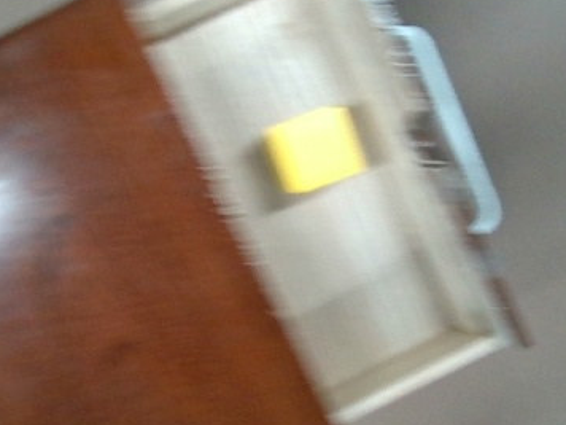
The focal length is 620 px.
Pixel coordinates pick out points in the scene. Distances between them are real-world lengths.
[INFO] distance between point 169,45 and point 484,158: 332 millimeters
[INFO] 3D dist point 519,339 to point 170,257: 251 millimeters
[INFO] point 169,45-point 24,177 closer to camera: Point 24,177
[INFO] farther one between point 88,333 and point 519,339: Point 519,339
